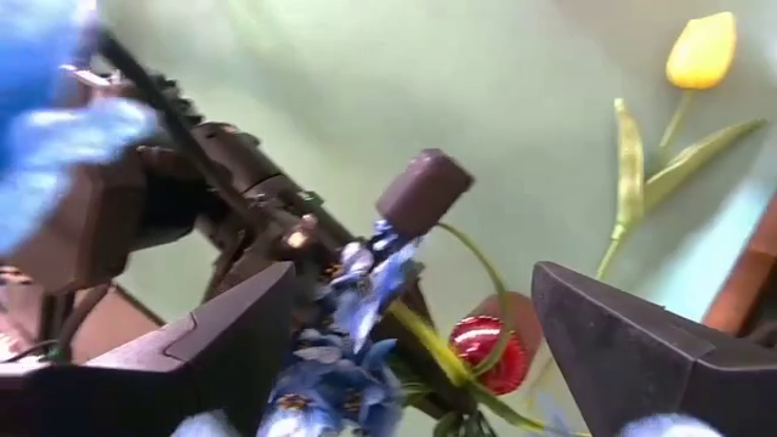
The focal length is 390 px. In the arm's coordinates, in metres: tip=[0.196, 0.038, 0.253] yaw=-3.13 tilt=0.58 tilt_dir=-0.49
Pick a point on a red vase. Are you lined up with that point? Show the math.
Red vase: pixel (476, 331)
Where the gripper would land: (550, 212)
Error right in the image ≈ -0.034 m
Error up in the image ≈ -0.081 m
Image right, in the arm's axes = (cos(yaw), sin(yaw)) = (cos(-3.13), sin(-3.13)) = (-1.000, -0.012)
Image up, in the arm's axes = (-sin(yaw), cos(yaw)) = (0.012, -1.000)
Move = error right × image right + error up × image up = -0.034 × (-1.000, -0.012) + (-0.081) × (0.012, -1.000) = (0.033, 0.081) m
Target = tip + move = (0.196, 0.038) + (0.033, 0.081) = (0.229, 0.119) m
Distance to move = √(0.033² + 0.081²) = 0.087 m
Lined up (within 0.02 m)? 0.087 ≥ 0.02, so no
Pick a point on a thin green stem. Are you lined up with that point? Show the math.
Thin green stem: pixel (684, 105)
Where the gripper would land: (550, 212)
Error right in the image ≈ 0.089 m
Error up in the image ≈ 0.083 m
Image right, in the arm's axes = (cos(yaw), sin(yaw)) = (cos(-3.13), sin(-3.13)) = (-1.000, -0.012)
Image up, in the arm's axes = (-sin(yaw), cos(yaw)) = (0.012, -1.000)
Move = error right × image right + error up × image up = 0.089 × (-1.000, -0.012) + 0.083 × (0.012, -1.000) = (-0.088, -0.084) m
Target = tip + move = (0.196, 0.038) + (-0.088, -0.084) = (0.108, -0.046) m
Distance to move = √((-0.088)² + (-0.084)²) = 0.122 m
Lined up (within 0.02 m)? 0.122 ≥ 0.02, so no
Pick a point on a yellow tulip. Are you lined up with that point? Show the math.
Yellow tulip: pixel (705, 46)
Where the gripper would land: (550, 212)
Error right in the image ≈ 0.096 m
Error up in the image ≈ 0.117 m
Image right, in the arm's axes = (cos(yaw), sin(yaw)) = (cos(-3.13), sin(-3.13)) = (-1.000, -0.012)
Image up, in the arm's axes = (-sin(yaw), cos(yaw)) = (0.012, -1.000)
Move = error right × image right + error up × image up = 0.096 × (-1.000, -0.012) + 0.117 × (0.012, -1.000) = (-0.095, -0.118) m
Target = tip + move = (0.196, 0.038) + (-0.095, -0.118) = (0.101, -0.080) m
Distance to move = √((-0.095)² + (-0.118)²) = 0.151 m
Lined up (within 0.02 m)? 0.151 ≥ 0.02, so no
